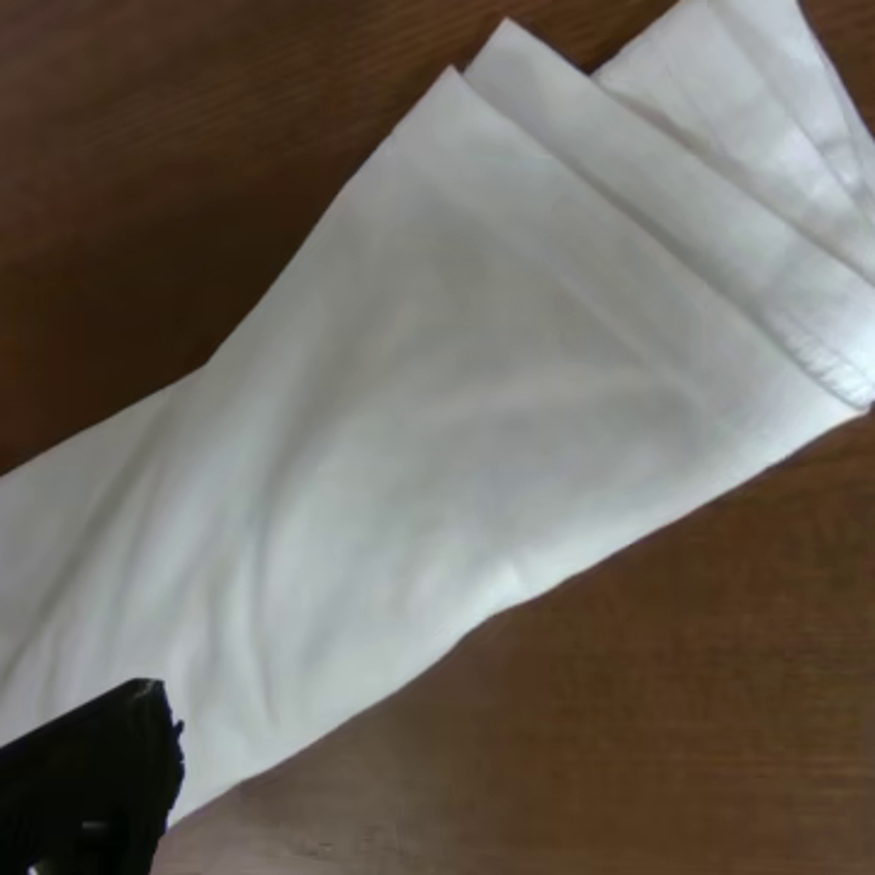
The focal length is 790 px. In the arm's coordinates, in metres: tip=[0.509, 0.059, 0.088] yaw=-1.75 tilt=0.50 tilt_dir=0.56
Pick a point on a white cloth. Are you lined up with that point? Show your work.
White cloth: at (591, 305)
Where the gripper would land: (688, 560)
Gap right in the picture ≈ -0.023 m
Gap up in the picture ≈ 0.059 m
Picture right, in the arm's axes = (cos(yaw), sin(yaw)) = (cos(-1.75), sin(-1.75)) = (-0.178, -0.984)
Picture up, in the arm's axes = (-sin(yaw), cos(yaw)) = (0.984, -0.178)
Move = gap right × picture right + gap up × picture up = -0.023 × (-0.178, -0.984) + 0.059 × (0.984, -0.178) = (0.062, 0.012) m
New position = tip + move = (0.509, 0.059) + (0.062, 0.012) = (0.571, 0.071) m
Distance to move = √(0.062² + 0.012²) = 0.063 m
Lined up (within 0.02 m)? 0.063 ≥ 0.02, so no
